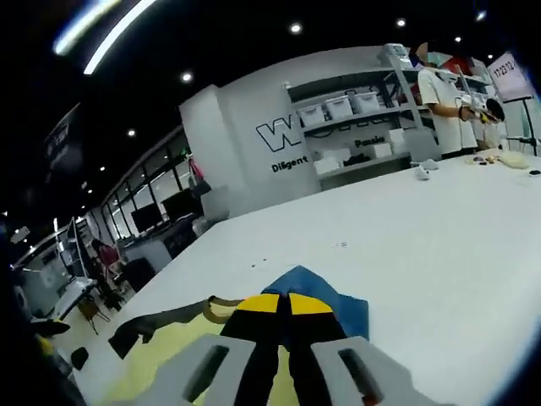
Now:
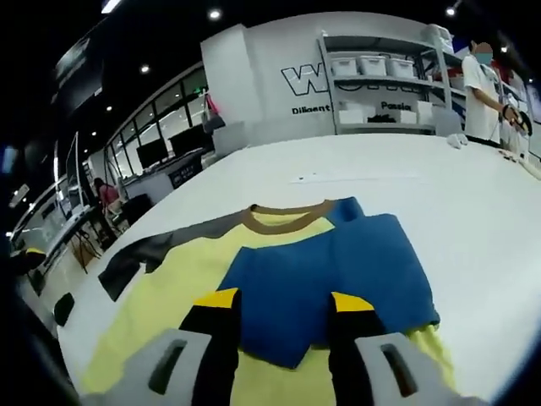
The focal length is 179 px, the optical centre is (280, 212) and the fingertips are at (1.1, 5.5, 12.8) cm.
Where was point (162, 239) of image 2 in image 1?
[152, 319]
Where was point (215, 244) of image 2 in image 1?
[185, 327]
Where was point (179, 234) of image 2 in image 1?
[161, 317]
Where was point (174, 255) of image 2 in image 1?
[159, 333]
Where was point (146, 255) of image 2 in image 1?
[142, 330]
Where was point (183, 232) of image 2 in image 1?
[164, 315]
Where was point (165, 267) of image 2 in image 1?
[155, 340]
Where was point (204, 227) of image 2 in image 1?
[180, 312]
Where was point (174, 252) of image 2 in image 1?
[159, 331]
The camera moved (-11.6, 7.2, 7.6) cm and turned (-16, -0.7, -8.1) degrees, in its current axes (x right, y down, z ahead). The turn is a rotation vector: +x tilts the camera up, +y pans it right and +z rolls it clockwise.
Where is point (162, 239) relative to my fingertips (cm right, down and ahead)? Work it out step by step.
In image 1: (152, 319)
Lens distortion: too large to triangulate
Depth by eye ≈ 24.9 cm
Right of the camera ≈ -19.8 cm
Down from the camera ≈ 4.6 cm
Offset = (right, down, depth) − fingertips = (-19.8, 4.6, 24.9) − (1.1, 5.5, 12.8) = (-20.9, -0.9, 12.1) cm
Between the fingers? no
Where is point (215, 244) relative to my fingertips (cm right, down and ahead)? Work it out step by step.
In image 1: (185, 327)
Lens distortion: too large to triangulate
Depth by eye ≈ 22.7 cm
Right of the camera ≈ -8.8 cm
Down from the camera ≈ 4.4 cm
Offset = (right, down, depth) − fingertips = (-8.8, 4.4, 22.7) − (1.1, 5.5, 12.8) = (-9.9, -1.1, 9.9) cm
Between the fingers? no
